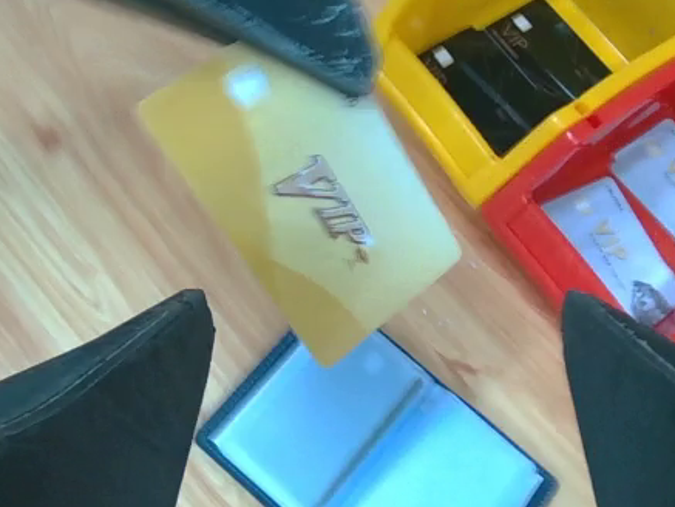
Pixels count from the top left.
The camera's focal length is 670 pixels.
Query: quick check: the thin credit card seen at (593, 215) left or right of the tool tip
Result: right
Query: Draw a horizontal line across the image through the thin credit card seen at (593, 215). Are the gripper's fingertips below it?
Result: Yes
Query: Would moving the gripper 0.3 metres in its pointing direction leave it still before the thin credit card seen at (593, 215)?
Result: No
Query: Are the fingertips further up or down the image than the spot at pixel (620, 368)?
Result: Up
